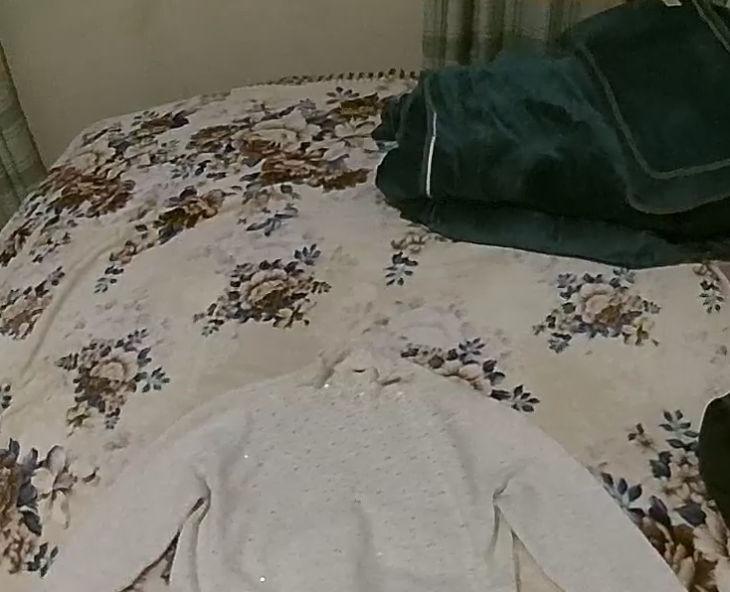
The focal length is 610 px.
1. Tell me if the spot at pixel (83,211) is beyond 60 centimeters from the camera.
Yes
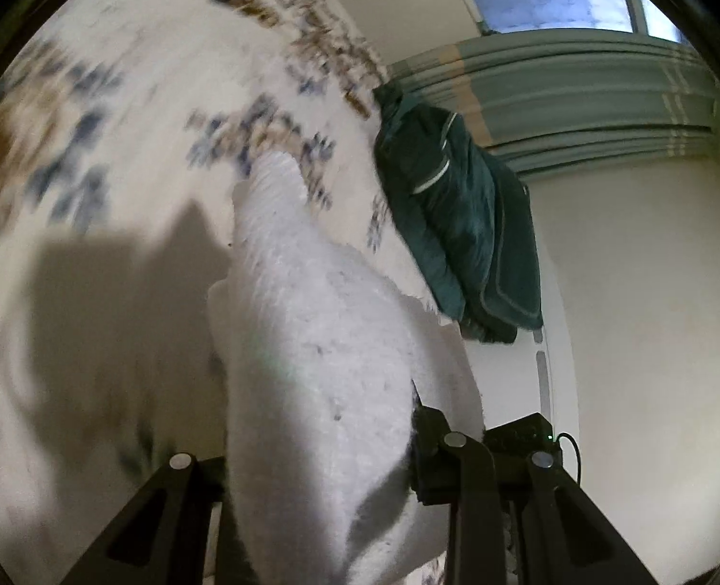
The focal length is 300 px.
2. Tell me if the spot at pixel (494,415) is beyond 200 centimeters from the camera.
No
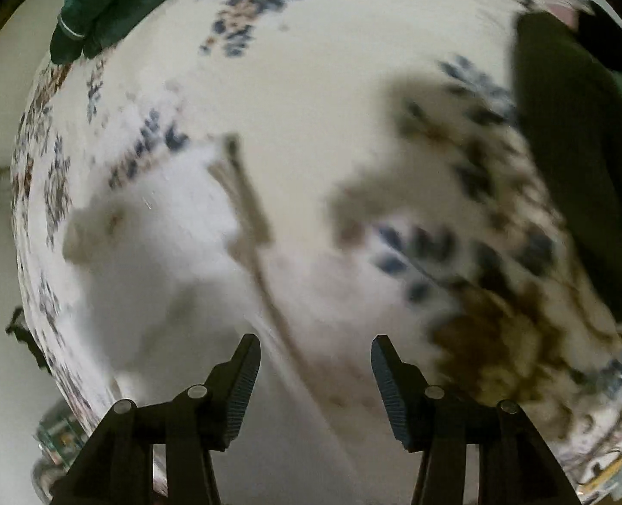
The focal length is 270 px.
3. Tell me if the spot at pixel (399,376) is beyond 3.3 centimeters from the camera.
Yes
